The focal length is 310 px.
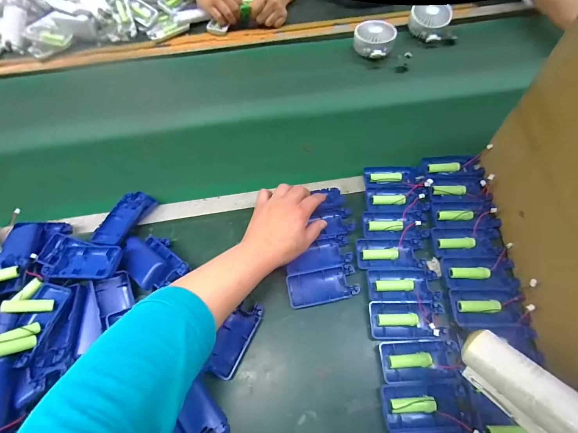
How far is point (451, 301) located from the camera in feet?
1.323

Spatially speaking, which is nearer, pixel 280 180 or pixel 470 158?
pixel 470 158

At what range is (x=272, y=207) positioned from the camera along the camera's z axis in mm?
419

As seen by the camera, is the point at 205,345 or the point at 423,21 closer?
the point at 205,345

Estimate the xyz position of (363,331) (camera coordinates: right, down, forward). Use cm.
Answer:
(9.6, 14.8, 39.5)

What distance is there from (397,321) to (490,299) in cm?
12.9

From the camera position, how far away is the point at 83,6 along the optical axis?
2.346 feet

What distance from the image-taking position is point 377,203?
480 millimetres

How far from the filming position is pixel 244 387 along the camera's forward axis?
1.225 feet

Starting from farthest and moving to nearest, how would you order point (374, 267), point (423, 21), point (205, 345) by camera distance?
point (423, 21), point (374, 267), point (205, 345)

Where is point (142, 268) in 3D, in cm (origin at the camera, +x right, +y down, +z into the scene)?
(-19.3, 6.8, 40.5)

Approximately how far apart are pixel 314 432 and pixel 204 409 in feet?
0.423

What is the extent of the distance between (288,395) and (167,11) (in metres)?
0.848

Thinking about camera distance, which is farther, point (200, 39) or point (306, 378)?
point (200, 39)

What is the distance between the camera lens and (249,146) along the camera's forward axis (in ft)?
1.980

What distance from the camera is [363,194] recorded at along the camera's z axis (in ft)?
1.611

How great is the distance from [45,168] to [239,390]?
1.615 ft

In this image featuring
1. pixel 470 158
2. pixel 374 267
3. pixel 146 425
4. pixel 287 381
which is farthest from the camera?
pixel 470 158

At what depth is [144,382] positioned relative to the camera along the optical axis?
25.2 centimetres

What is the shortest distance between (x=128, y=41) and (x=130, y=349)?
2.437ft

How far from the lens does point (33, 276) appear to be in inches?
16.25

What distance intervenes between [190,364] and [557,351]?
393 millimetres

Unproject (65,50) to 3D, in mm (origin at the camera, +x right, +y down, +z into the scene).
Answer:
(-516, -383, 710)
